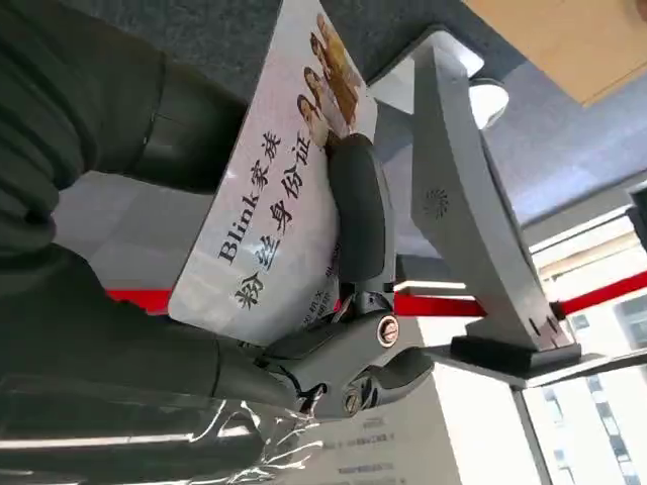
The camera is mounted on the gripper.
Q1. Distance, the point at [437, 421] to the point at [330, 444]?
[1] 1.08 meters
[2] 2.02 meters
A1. [1]

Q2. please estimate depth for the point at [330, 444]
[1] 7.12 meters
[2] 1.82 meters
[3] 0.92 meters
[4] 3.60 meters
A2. [4]

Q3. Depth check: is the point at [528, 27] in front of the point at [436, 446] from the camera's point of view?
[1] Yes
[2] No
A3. [1]

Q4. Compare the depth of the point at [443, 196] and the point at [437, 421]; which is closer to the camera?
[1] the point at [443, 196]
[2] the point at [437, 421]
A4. [1]

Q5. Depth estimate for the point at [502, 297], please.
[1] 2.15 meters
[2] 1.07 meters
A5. [2]

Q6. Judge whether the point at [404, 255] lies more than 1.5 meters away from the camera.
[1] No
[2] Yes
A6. [2]

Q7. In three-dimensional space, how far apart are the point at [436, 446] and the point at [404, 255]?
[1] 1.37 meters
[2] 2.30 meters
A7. [1]

